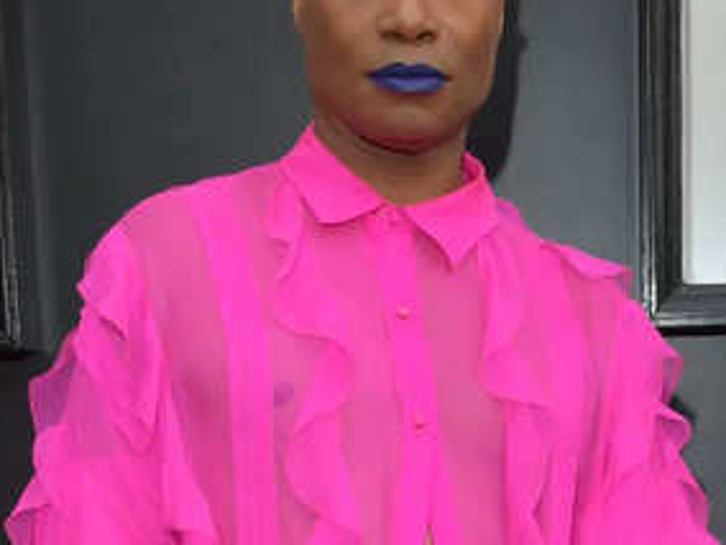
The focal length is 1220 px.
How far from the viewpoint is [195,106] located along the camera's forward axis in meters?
1.36

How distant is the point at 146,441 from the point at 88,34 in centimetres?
59

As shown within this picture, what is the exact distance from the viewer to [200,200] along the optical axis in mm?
1019

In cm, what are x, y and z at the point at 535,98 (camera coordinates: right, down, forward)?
(19, -19, 134)

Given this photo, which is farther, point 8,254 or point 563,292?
point 8,254

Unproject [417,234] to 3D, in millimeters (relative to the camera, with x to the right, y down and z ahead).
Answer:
(47, -31, 1015)

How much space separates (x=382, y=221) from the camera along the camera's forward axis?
101 cm

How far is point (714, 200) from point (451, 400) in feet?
1.93

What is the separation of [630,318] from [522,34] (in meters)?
0.40

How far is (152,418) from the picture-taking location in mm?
945

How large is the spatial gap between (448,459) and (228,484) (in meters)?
0.18

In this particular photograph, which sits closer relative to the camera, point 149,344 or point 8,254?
point 149,344

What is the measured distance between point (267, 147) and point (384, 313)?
429 millimetres

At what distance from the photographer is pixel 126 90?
4.47ft

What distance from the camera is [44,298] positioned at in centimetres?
137

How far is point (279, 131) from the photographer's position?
1.36m

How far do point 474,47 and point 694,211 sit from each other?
56cm

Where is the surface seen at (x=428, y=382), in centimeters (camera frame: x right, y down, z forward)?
(5, 9, 96)

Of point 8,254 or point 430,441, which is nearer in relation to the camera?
point 430,441

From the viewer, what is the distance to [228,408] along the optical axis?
3.13 feet

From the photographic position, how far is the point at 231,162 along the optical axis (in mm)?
1355
